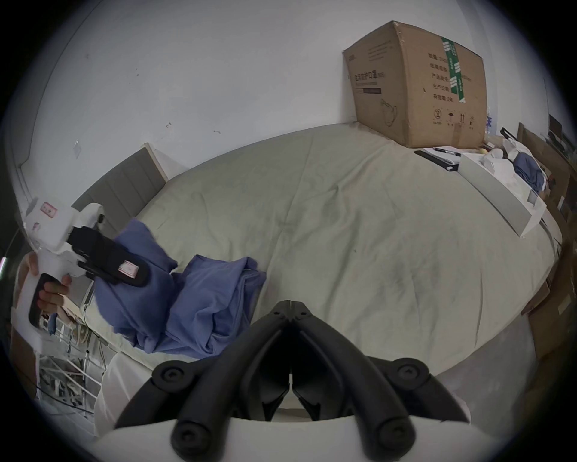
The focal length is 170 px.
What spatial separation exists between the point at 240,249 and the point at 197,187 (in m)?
0.524

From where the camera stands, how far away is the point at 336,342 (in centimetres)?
6.1

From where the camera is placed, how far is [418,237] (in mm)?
231

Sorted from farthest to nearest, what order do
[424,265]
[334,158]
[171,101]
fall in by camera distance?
1. [171,101]
2. [334,158]
3. [424,265]

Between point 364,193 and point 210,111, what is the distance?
1099 mm

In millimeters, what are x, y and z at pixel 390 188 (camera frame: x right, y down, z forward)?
(231, -96, 334)

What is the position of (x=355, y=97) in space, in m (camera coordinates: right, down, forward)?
(0.411, -0.817, 0.785)

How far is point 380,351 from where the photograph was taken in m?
0.144

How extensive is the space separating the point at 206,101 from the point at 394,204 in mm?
1195

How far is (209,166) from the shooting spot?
2.945ft

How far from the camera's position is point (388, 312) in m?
0.172

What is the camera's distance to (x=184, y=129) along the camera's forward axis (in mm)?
921

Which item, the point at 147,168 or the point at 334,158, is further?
the point at 147,168

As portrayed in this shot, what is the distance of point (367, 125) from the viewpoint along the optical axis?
2.556 ft

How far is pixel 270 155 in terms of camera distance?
689 mm

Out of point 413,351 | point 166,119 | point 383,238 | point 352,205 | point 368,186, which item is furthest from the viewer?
point 166,119

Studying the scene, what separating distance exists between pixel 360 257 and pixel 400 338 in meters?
0.130

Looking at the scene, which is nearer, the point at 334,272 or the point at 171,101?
the point at 334,272

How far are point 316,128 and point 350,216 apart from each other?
2.736 feet

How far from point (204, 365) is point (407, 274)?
24.9cm

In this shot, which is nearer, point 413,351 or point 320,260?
point 413,351

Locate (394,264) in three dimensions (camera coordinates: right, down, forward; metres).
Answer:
(0.154, 0.048, 0.215)

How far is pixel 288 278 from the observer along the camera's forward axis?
0.810 feet
